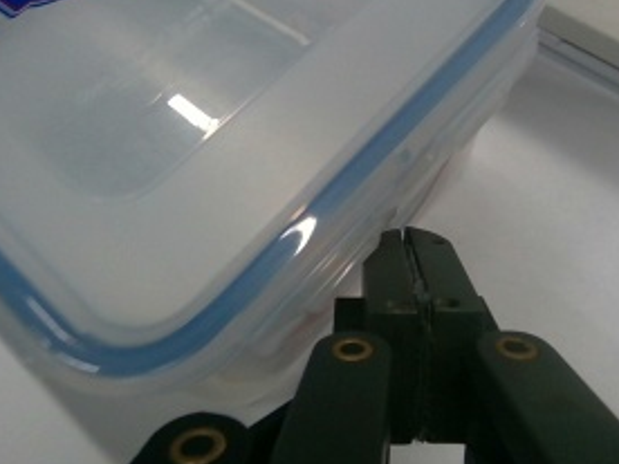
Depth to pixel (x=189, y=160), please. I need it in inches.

6.9 in

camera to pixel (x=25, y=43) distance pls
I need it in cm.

20.4 cm

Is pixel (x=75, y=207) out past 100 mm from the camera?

Yes

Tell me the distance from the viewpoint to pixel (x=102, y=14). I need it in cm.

20.9 cm

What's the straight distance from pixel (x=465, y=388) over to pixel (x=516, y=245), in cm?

8.4 cm

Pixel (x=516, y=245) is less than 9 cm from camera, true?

No

